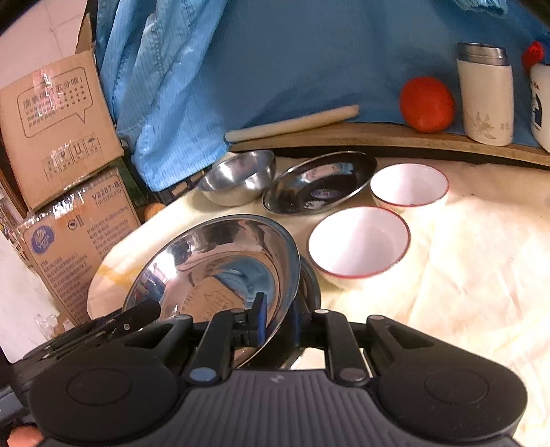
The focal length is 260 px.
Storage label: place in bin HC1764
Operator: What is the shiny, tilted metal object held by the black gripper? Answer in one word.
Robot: Bowl
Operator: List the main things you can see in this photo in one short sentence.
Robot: A black gripper, metal bowls, white and pink bowls, cardboard boxes, a red ball, a wooden rod, light-colored canisters and blue fabric are in view.
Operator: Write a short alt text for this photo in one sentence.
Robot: A black gripper holds a shiny metal bowl over a cloth-covered table with other bowls, boxes and a blue backdrop.
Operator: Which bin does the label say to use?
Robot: Bin HC1764
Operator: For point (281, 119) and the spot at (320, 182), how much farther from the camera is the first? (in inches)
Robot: 2.4 inches
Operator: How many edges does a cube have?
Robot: 12 edges
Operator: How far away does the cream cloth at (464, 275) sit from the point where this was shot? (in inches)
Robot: 5.6 inches
